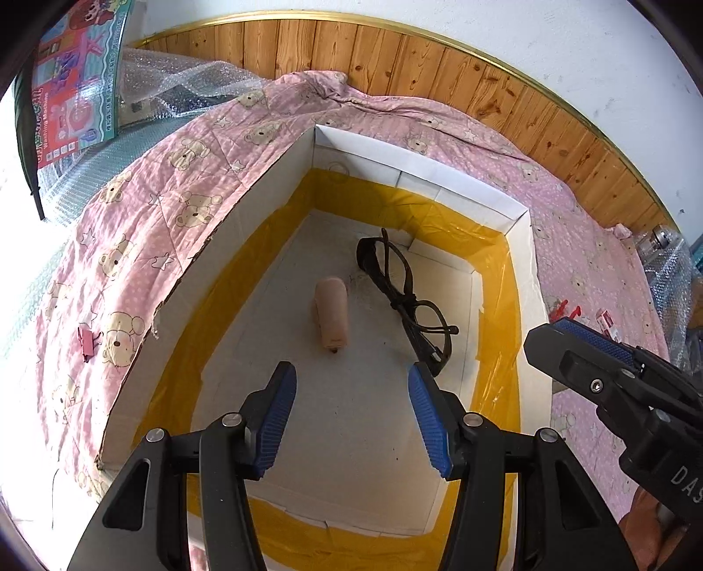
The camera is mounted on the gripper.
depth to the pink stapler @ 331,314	22.3 centimeters.
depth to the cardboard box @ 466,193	22.5 centimeters.
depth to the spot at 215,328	17.7 centimeters.
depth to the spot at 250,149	35.4 centimeters.
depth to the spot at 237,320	21.4 centimeters.
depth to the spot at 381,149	21.6 centimeters.
